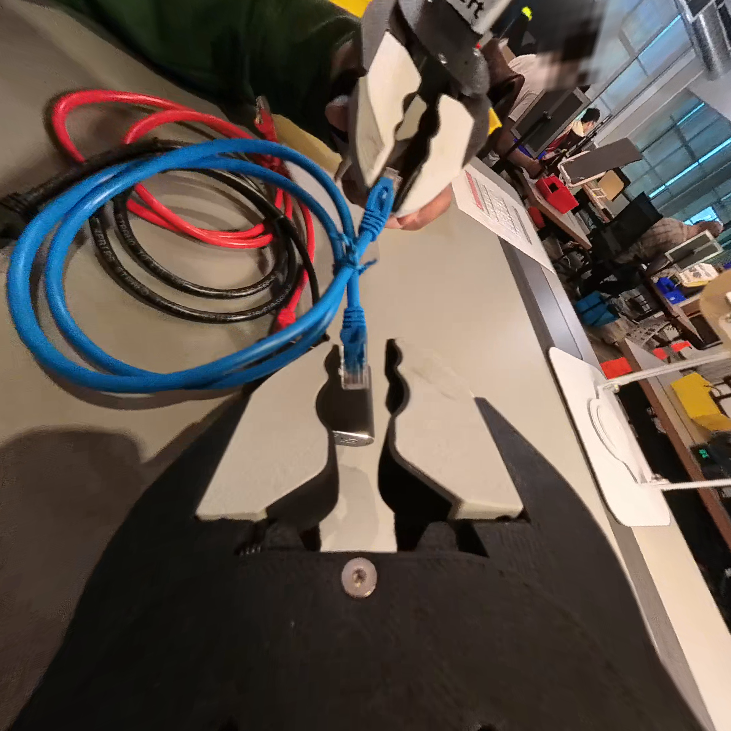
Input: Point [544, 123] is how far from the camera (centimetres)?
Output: Estimated at 167.3 cm.
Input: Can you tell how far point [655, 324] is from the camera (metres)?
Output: I'd estimate 3.348 m.
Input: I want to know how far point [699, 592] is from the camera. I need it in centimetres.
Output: About 35.7 cm from the camera.
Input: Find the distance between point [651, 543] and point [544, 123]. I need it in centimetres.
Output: They're about 212.1 cm apart.
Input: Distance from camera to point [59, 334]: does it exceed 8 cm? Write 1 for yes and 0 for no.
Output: 1
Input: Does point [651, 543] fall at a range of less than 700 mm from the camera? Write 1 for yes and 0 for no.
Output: 1
